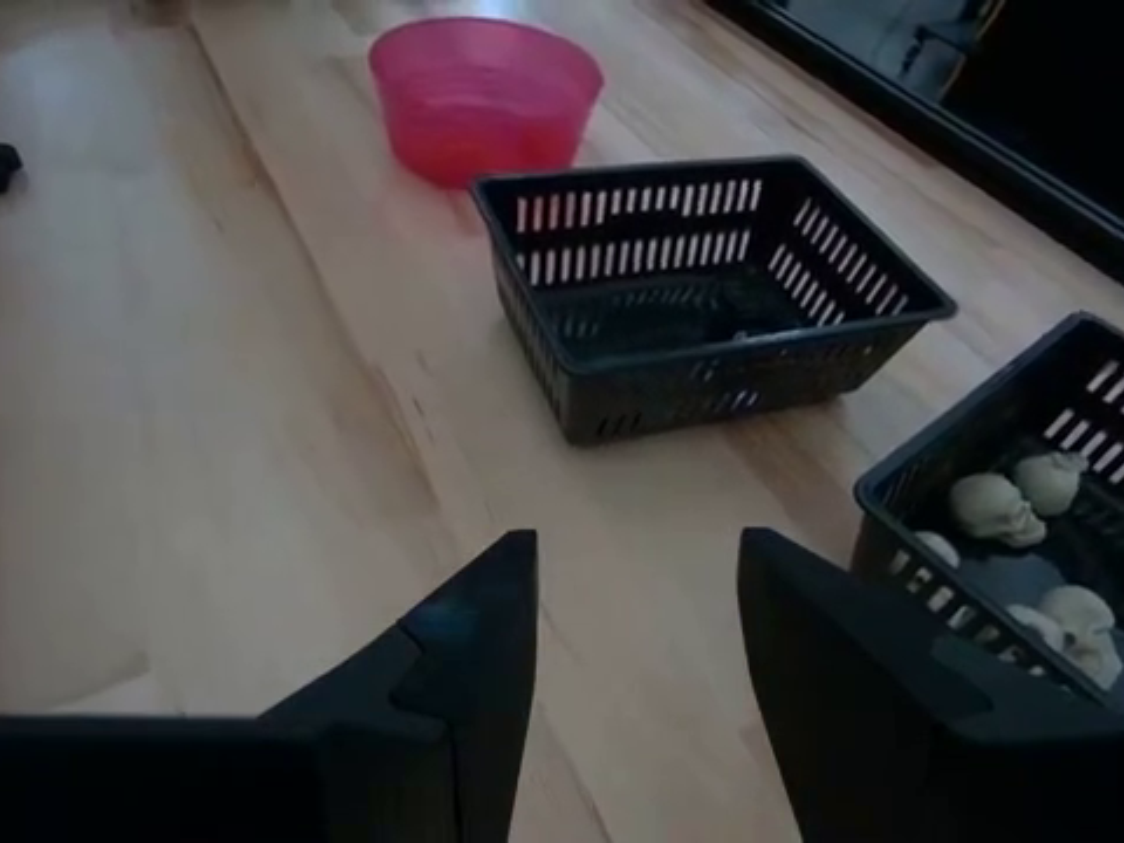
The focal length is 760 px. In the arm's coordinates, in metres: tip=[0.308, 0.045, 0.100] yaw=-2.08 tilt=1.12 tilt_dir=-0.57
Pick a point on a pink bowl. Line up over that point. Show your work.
Pink bowl: pixel (490, 85)
Going straight down, the gripper lands at: (552, 806)
Offset right in the image ≈ -0.041 m
Offset up in the image ≈ 0.373 m
Image right, in the arm's axes = (cos(yaw), sin(yaw)) = (cos(-2.08), sin(-2.08)) = (-0.487, -0.873)
Image up, in the arm's axes = (-sin(yaw), cos(yaw)) = (0.873, -0.487)
Move = offset right * image right + offset up * image up = -0.041 * (-0.487, -0.873) + 0.373 * (0.873, -0.487) = (0.346, -0.146) m
Target = tip + move = (0.308, 0.045) + (0.346, -0.146) = (0.654, -0.101) m
Distance to move = sqrt(0.346^2 + (-0.146)^2) = 0.376 m
Lined up to begin with (within 0.02 m)? 0.376 >= 0.02, so no
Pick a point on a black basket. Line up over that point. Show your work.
Black basket: pixel (713, 300)
Going straight down, the gripper lands at: (552, 806)
Offset right in the image ≈ 0.070 m
Offset up in the image ≈ 0.213 m
Image right, in the arm's axes = (cos(yaw), sin(yaw)) = (cos(-2.08), sin(-2.08)) = (-0.487, -0.873)
Image up, in the arm's axes = (-sin(yaw), cos(yaw)) = (0.873, -0.487)
Move = offset right * image right + offset up * image up = 0.070 * (-0.487, -0.873) + 0.213 * (0.873, -0.487) = (0.152, -0.165) m
Target = tip + move = (0.308, 0.045) + (0.152, -0.165) = (0.460, -0.120) m
Distance to move = sqrt(0.152^2 + (-0.165)^2) = 0.224 m
Lined up to begin with (within 0.02 m)? 0.224 >= 0.02, so no
